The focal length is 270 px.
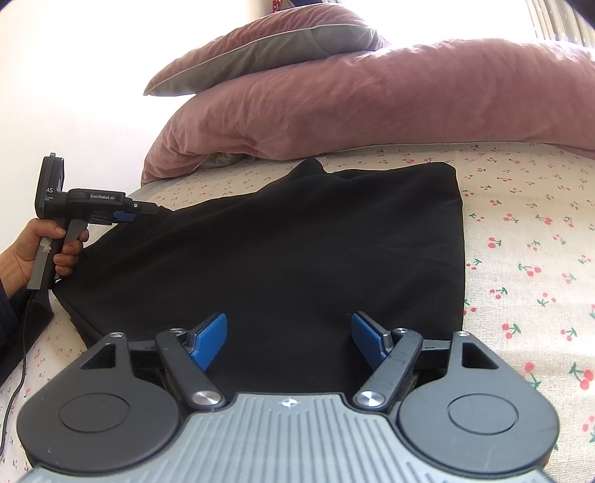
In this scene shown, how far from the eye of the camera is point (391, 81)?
31.4 centimetres

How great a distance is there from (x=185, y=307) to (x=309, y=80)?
1.302ft

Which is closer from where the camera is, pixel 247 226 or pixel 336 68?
pixel 247 226

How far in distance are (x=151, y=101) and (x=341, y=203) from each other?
1.520 meters

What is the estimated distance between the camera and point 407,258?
0.178 metres

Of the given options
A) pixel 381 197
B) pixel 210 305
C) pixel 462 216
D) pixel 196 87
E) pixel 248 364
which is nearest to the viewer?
pixel 248 364

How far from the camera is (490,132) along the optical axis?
28.8 centimetres

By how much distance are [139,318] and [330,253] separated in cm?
14.7

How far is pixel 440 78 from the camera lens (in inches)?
11.05

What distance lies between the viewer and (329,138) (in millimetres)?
409

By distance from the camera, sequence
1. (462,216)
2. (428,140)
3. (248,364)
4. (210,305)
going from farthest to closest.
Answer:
(428,140), (462,216), (210,305), (248,364)

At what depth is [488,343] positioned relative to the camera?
0.370 feet

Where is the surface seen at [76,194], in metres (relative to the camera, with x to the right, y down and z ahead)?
(-0.267, -0.076, 0.264)

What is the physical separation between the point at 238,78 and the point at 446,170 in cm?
49.9

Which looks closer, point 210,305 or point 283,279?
point 210,305

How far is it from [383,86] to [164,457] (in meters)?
0.425

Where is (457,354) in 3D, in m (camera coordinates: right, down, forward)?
(0.045, 0.027, 0.061)

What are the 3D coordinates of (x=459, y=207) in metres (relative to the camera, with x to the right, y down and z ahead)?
(0.146, -0.040, 0.202)

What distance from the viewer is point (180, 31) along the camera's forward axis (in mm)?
1220

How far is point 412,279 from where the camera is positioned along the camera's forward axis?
0.161 meters

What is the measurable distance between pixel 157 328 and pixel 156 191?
0.574 metres

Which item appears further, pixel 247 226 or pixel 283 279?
pixel 247 226

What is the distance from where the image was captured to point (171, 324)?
153 millimetres
